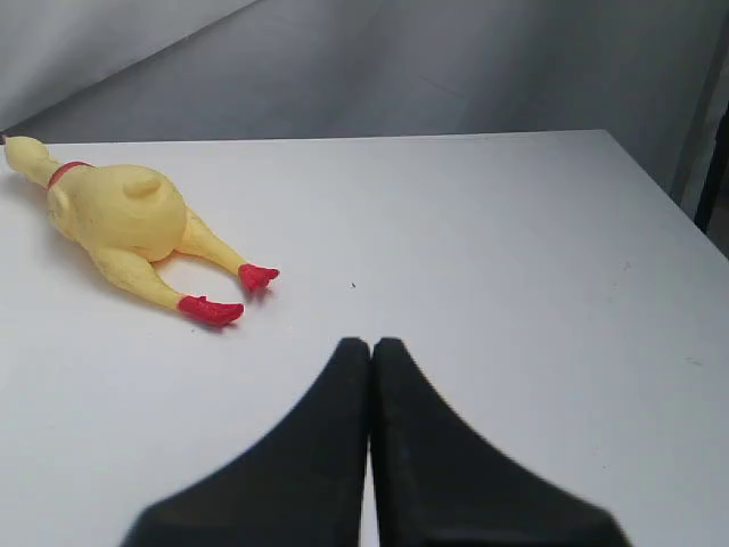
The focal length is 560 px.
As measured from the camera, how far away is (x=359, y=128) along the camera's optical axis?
3.354 ft

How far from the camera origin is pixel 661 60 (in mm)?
900

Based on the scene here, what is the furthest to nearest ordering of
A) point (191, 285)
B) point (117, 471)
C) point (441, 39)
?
point (441, 39) → point (191, 285) → point (117, 471)

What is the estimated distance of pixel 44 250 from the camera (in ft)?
1.566

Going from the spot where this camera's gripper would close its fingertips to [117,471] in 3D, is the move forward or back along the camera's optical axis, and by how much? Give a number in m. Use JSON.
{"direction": "forward", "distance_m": 0.187}

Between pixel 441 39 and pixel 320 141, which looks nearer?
pixel 320 141

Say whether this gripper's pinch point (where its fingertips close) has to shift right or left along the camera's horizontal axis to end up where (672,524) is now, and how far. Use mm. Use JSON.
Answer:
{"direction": "right", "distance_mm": 156}

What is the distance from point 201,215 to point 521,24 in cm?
63.0

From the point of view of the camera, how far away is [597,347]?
1.265 ft

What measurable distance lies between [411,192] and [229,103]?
576 millimetres

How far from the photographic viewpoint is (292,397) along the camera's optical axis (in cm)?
34.6

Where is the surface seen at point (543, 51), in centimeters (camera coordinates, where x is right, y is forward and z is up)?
(28.9, 90.4, 31.8)

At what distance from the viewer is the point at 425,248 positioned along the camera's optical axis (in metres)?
0.477

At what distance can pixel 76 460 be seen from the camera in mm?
312

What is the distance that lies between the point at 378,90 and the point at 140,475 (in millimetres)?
796

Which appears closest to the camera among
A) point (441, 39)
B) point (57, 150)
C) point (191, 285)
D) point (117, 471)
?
point (117, 471)

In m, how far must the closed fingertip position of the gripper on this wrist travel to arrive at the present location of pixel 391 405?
0.034

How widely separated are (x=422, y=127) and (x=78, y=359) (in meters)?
0.748

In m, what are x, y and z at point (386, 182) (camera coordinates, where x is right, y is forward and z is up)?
(0.024, 0.571, 0.069)

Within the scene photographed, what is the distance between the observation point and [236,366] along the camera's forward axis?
1.204 feet

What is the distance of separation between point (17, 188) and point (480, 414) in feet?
1.649

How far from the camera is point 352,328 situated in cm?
39.6

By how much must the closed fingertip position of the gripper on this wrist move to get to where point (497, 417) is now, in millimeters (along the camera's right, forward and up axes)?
(79, 218, -66)

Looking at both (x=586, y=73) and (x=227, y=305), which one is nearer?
(x=227, y=305)

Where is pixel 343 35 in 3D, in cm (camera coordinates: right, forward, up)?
(-3.3, 93.6, 35.6)

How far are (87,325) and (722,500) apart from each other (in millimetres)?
406

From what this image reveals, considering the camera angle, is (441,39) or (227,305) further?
(441,39)
